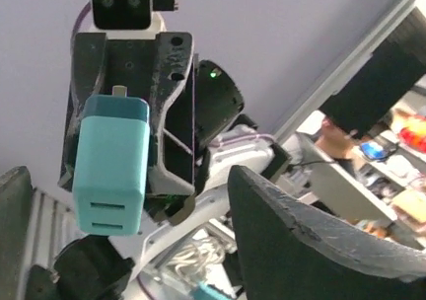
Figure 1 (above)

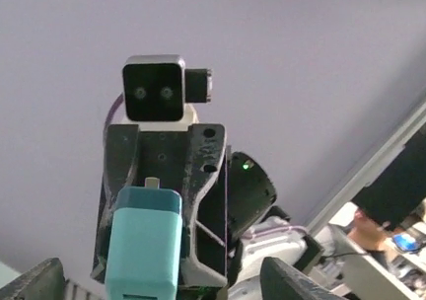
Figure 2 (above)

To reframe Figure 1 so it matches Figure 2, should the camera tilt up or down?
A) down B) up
B)
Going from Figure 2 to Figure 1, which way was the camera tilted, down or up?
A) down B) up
A)
